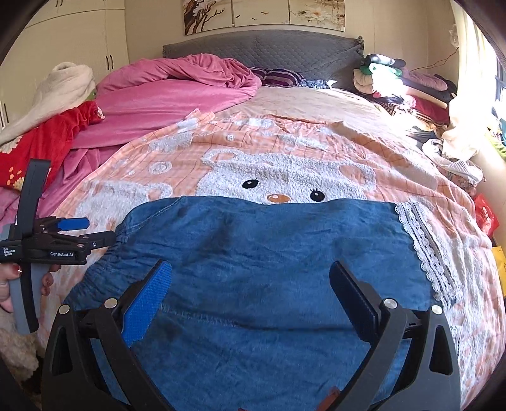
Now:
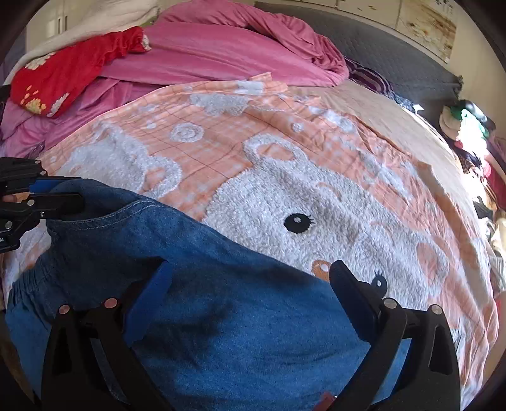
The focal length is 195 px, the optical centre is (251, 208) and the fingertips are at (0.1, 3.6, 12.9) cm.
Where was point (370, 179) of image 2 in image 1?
[291, 148]
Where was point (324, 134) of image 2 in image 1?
[249, 134]
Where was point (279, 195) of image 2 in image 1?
[233, 175]
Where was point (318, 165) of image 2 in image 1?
[252, 153]
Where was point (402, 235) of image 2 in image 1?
[324, 167]
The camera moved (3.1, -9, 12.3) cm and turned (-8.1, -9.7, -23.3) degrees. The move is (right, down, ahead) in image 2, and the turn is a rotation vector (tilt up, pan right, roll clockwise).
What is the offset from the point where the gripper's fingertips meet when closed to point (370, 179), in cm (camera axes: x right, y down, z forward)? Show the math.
Match in image 1: (291, 148)
Lens distortion: too large to triangulate
Depth ≈ 26.9 cm
Right of the camera ≈ 19.4 cm
Down from the camera ≈ -4.7 cm
Offset = (right, down, depth) - fingertips = (19.4, -4.7, 26.9) - (0.1, 3.6, 12.9) = (19.3, -8.3, 14.0) cm
Between the fingers? no
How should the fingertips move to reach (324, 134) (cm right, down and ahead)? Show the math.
Match in image 1: (249, 134)
Lens distortion: too large to triangulate
Depth ≈ 29.9 cm
Right of the camera ≈ 12.7 cm
Down from the camera ≈ -12.7 cm
Offset = (right, down, depth) - fingertips = (12.7, -12.7, 29.9) - (0.1, 3.6, 12.9) = (12.6, -16.3, 17.0) cm
Between the fingers? no
